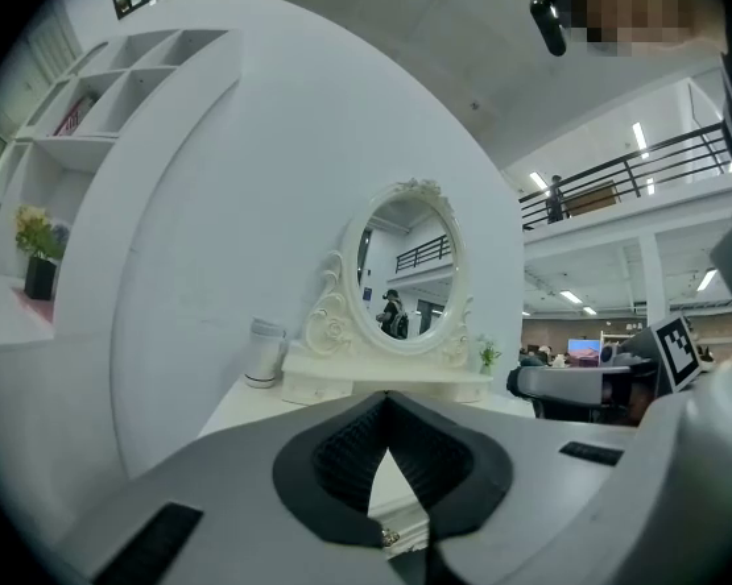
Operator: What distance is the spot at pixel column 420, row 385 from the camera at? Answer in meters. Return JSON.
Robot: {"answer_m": 0.637}
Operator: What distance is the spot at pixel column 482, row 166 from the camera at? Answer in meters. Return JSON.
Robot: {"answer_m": 1.047}
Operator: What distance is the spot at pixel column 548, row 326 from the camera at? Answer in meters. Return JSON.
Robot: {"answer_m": 5.027}
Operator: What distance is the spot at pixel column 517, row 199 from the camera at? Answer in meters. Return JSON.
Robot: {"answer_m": 1.180}
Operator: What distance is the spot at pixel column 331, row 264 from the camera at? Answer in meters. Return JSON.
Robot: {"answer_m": 0.617}
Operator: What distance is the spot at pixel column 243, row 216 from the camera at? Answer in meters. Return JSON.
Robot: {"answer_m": 0.588}
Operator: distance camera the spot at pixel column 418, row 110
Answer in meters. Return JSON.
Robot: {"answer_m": 0.901}
